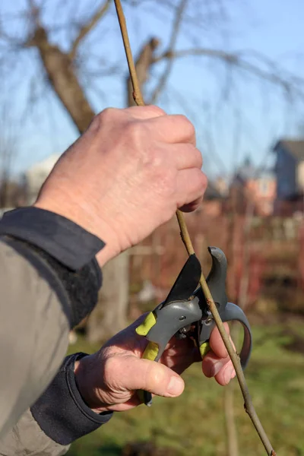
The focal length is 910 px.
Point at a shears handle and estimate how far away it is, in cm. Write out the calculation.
Location: (166, 329)
Opposite edges: (139, 394), (194, 297)
Size in the image = √((194 - 139)² + (394 - 297)²) = 112 px
True size ≈ 9.4 cm
Depth = focal length × true size / size in the image = 910 × 9.4 / 112 = 76.4 cm
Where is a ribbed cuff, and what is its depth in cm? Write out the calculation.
Location: (66, 407)
Opposite edges: (65, 358), (70, 442)
Size in the image = √((70 - 65)² + (442 - 358)²) = 84 px
True size ≈ 8.0 cm
Depth = focal length × true size / size in the image = 910 × 8.0 / 84 = 86.7 cm
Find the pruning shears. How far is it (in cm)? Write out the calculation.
Location: (192, 312)
Opposite edges: (139, 394), (226, 259)
Size in the image = √((226 - 139)² + (394 - 259)²) = 161 px
True size ≈ 13.6 cm
Depth = focal length × true size / size in the image = 910 × 13.6 / 161 = 76.9 cm
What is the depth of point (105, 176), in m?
0.633
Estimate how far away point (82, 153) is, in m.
0.644
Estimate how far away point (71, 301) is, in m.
0.624
